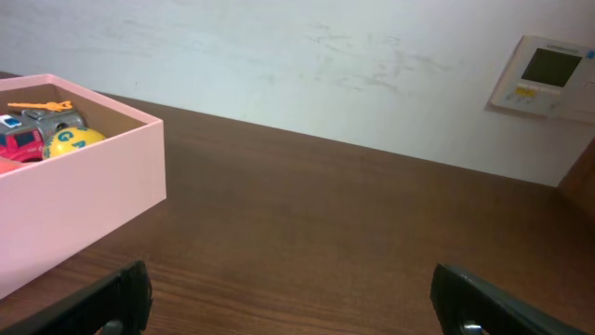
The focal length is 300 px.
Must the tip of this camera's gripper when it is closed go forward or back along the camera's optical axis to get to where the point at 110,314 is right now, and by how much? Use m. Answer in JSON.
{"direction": "back", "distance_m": 0.021}

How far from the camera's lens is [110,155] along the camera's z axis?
0.276 m

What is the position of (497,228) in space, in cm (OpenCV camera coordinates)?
(31.3, 9.5, 46.0)

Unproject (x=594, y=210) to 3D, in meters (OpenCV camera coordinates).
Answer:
(0.567, 0.084, 0.566)

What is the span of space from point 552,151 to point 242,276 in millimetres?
667

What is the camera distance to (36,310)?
0.230m

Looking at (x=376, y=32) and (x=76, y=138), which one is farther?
(x=376, y=32)

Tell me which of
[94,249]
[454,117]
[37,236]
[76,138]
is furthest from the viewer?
[454,117]

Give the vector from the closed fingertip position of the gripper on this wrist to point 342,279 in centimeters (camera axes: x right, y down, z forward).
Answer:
(5.0, 8.3, 21.9)

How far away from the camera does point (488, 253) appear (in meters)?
0.401

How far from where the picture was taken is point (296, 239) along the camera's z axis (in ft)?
1.160

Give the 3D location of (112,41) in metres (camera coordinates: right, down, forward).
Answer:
(-0.347, -0.238, 0.570)

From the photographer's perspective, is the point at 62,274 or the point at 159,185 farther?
the point at 159,185

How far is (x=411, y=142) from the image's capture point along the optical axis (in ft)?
2.042

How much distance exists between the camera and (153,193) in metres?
0.348

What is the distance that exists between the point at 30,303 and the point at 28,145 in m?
0.183

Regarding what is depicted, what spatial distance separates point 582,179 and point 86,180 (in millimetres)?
825

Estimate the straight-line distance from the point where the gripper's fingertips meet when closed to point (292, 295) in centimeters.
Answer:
21.1

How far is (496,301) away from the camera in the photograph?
0.221 ft

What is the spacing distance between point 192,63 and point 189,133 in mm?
148

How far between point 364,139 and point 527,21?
0.332 m

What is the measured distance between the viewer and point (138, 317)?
3.44 inches

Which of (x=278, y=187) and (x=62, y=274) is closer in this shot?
(x=62, y=274)

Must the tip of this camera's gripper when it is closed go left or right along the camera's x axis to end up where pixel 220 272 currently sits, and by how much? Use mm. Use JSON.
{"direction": "left", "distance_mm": 72}

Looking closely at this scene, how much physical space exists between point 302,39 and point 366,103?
172 mm

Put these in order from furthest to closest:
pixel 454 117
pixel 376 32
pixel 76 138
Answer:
1. pixel 454 117
2. pixel 376 32
3. pixel 76 138

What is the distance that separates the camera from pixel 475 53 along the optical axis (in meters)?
0.530
